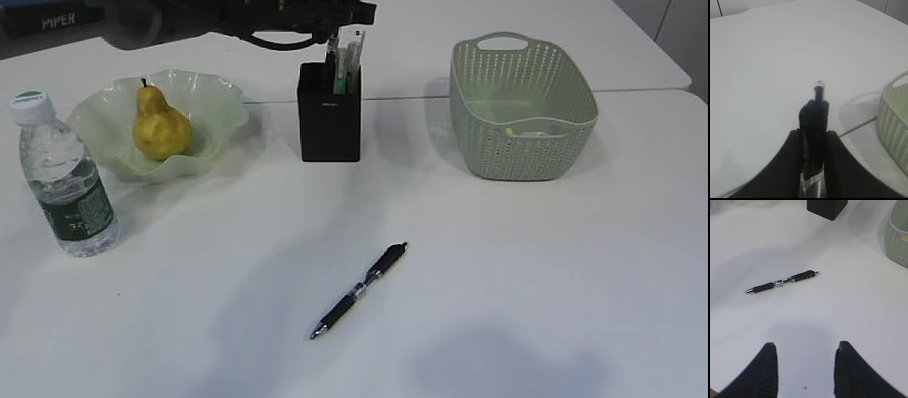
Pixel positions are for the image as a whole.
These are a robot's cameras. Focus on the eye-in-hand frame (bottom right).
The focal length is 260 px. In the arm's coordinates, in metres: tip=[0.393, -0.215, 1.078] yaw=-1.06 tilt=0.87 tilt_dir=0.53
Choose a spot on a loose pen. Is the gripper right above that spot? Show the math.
Loose pen: pixel (782, 282)
Spot straight below the gripper: (808, 396)
Gap right in the picture ≈ -0.046 m
Gap up in the picture ≈ 0.210 m
Picture right, in the arm's axes = (cos(yaw), sin(yaw)) = (cos(-1.06), sin(-1.06)) = (0.489, -0.872)
Picture up, in the arm's axes = (-sin(yaw), cos(yaw)) = (0.872, 0.489)
Move = gap right × picture right + gap up × picture up = -0.046 × (0.489, -0.872) + 0.210 × (0.872, 0.489) = (0.161, 0.143) m
Target = tip + move = (0.393, -0.215) + (0.161, 0.143) = (0.554, -0.072) m
Length of the move = √(0.161² + 0.143²) = 0.215 m
Lined up (within 0.02 m)? 0.215 ≥ 0.02, so no
